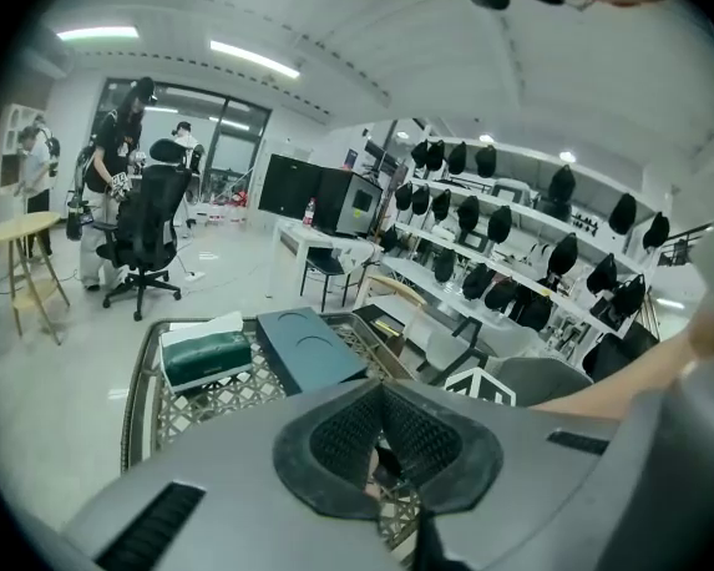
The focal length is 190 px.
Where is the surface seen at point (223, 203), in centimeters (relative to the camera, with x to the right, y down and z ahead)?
(-276.4, -167.1, 333.1)

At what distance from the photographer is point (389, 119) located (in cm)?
245.7

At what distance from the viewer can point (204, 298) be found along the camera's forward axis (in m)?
1.411

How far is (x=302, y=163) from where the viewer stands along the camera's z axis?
1283 mm

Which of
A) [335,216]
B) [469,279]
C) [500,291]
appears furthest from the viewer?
[335,216]

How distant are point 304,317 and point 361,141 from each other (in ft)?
17.139

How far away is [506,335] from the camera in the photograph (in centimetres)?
93.7

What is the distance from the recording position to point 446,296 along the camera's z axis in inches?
51.20

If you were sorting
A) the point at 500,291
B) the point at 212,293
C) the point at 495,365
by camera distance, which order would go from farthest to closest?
the point at 212,293 > the point at 500,291 > the point at 495,365

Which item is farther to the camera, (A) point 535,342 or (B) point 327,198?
(B) point 327,198

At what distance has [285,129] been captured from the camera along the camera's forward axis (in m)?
3.137

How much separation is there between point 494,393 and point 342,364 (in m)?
0.273

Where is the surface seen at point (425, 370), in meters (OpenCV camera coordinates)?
(0.481, 0.613, 1.211)

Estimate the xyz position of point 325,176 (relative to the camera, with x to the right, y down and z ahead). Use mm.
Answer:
(-240, -801, 1277)

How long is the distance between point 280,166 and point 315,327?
4.590ft

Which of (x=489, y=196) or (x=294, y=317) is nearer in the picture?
(x=294, y=317)

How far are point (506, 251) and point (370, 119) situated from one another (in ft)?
10.347

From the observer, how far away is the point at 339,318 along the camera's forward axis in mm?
626

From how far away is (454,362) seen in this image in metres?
0.800

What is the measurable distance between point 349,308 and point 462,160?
1.682m

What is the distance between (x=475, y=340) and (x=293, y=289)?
1.317 meters

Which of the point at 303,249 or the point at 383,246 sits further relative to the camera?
the point at 383,246

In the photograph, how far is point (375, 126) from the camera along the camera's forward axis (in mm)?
4414
